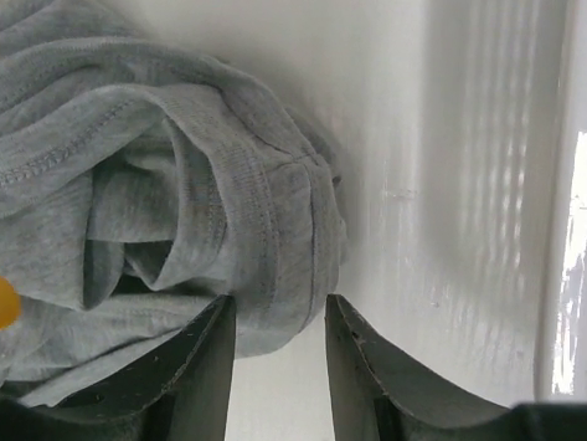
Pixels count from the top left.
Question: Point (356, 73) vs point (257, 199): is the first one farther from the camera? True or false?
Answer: true

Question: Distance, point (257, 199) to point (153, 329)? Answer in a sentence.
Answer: Point (257, 199) and point (153, 329) are 8.6 cm apart.

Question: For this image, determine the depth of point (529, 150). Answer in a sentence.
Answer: Point (529, 150) lies at roughly 17.7 cm from the camera.

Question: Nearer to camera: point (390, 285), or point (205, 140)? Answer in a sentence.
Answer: For point (390, 285) versus point (205, 140), closer to the camera is point (205, 140).

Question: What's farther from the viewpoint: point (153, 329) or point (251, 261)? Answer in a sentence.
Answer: In terms of distance to the camera, between point (153, 329) and point (251, 261) the larger belongs to point (153, 329).

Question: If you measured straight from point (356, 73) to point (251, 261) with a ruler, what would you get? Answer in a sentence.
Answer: distance from point (356, 73) to point (251, 261) is roughly 8.6 cm

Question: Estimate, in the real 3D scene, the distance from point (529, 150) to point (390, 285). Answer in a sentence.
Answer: The estimated distance from point (390, 285) to point (529, 150) is 7.2 cm.

